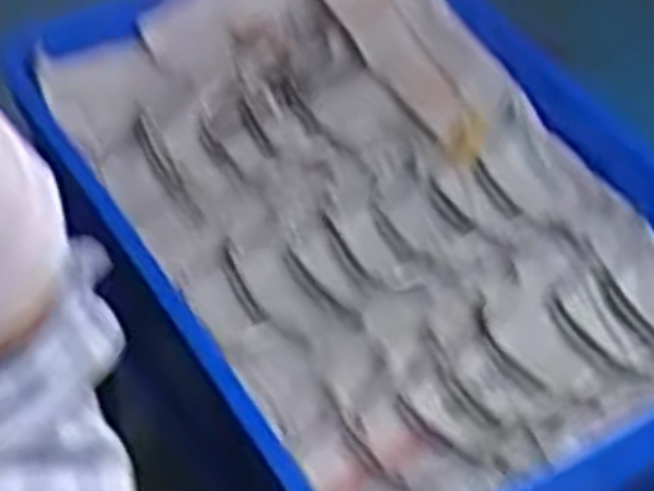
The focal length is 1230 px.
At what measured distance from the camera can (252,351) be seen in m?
0.79

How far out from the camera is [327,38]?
37.80 inches

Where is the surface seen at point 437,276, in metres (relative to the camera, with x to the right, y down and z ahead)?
(0.074, 0.020, 0.822)

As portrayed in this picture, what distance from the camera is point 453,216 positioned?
0.86m

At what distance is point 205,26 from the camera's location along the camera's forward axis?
924 millimetres

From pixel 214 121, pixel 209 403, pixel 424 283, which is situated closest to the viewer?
pixel 209 403

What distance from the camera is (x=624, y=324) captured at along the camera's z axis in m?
0.80

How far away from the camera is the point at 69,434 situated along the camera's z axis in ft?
1.29

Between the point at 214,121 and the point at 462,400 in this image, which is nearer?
the point at 462,400

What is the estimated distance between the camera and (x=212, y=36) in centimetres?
92.5

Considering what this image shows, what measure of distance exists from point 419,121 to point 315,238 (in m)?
0.13

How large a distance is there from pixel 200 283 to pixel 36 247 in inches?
18.82

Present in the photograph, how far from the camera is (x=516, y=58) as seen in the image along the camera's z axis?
910 mm

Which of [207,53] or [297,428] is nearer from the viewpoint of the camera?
[297,428]

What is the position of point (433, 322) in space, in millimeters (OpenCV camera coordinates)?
(70, 51, 801)

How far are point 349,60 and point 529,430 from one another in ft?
1.16

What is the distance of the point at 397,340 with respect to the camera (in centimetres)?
78.9

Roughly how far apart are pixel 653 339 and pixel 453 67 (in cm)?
27.1

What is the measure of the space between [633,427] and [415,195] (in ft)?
0.81

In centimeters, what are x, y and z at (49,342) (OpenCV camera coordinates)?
(-8.8, 3.1, 39.3)

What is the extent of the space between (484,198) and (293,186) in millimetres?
136

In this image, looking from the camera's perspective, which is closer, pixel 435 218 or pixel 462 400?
pixel 462 400

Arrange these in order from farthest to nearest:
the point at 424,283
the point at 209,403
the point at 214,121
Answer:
1. the point at 214,121
2. the point at 424,283
3. the point at 209,403
